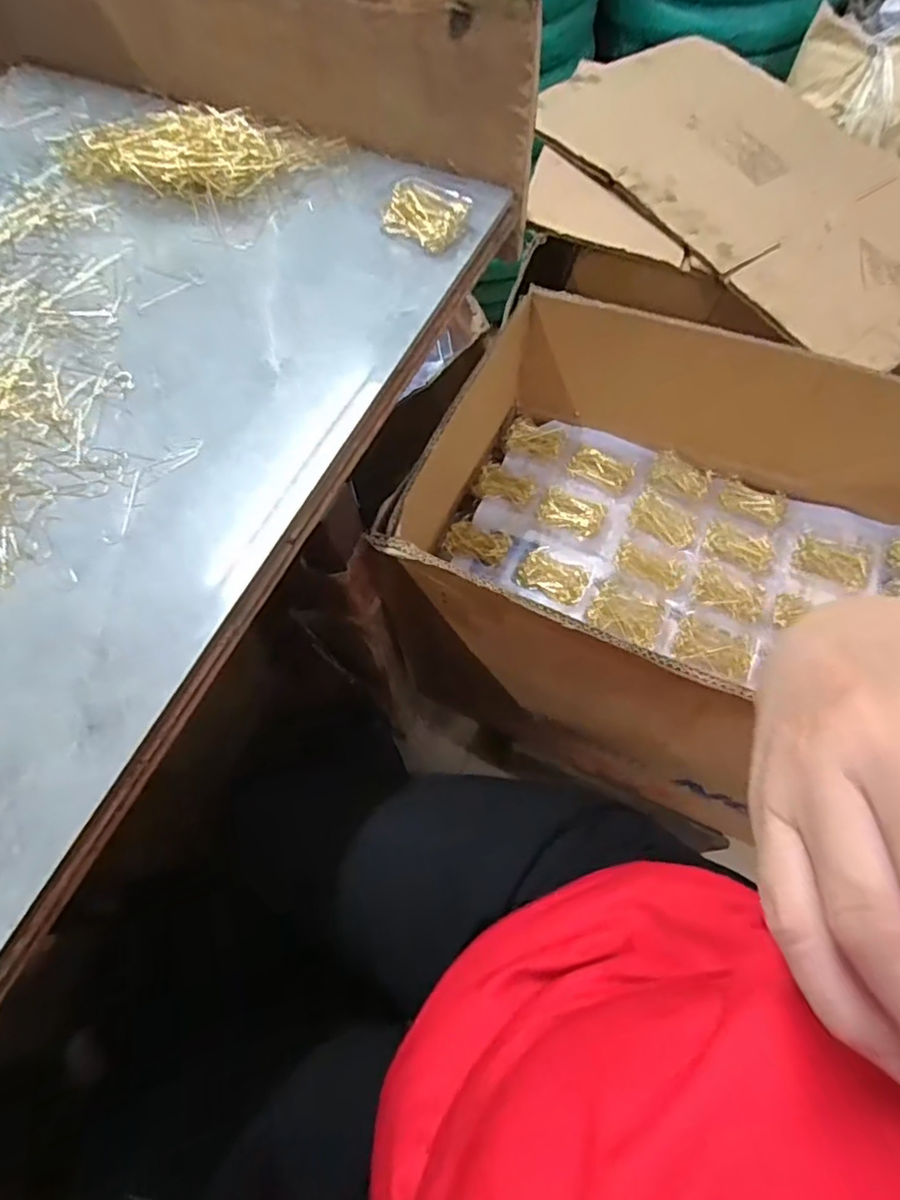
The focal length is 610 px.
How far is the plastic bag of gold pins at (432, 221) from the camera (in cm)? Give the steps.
Edge pixels: (388, 199), (465, 231)
Real size ~ 7.2 cm
Size in the image = sqrt((465 - 388)**2 + (231 - 199)**2) = 83 px
Depth = focal length * real size / size in the image = 610 * 7.2 / 83 = 52.9 cm
